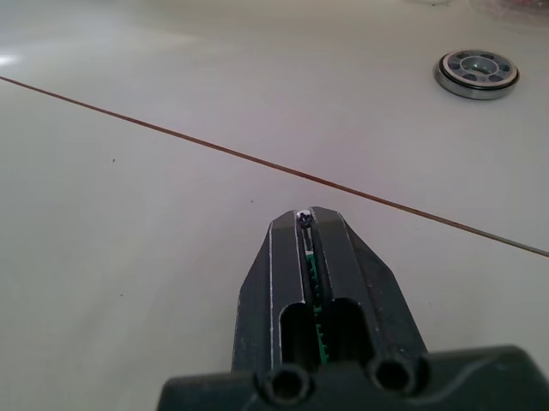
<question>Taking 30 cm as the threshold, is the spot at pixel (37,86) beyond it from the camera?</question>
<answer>No.</answer>
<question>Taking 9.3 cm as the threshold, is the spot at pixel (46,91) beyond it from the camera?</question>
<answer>Yes.</answer>
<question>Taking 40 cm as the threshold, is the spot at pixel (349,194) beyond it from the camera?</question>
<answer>No.</answer>
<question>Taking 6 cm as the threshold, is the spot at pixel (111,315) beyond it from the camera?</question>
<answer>Yes.</answer>
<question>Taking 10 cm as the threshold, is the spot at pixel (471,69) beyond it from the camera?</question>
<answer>Yes.</answer>
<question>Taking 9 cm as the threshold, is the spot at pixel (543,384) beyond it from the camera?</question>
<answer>No.</answer>
